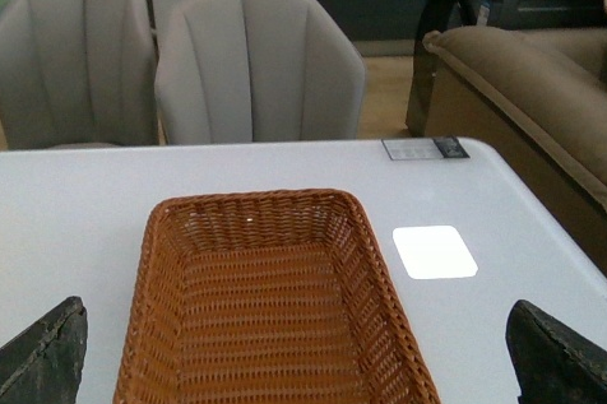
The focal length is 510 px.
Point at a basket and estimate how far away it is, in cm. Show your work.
Pixel: (273, 371)
Endpoints: (123, 350), (410, 329)
Size in pixels = √((410 - 123)² + (350 - 329)²) = 288 px
Actual size ≈ 24.5 cm
Depth = focal length × actual size / size in pixels = 510 × 24.5 / 288 = 43.4 cm
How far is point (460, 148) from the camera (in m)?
0.86
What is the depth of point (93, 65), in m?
1.37
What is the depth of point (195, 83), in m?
1.12
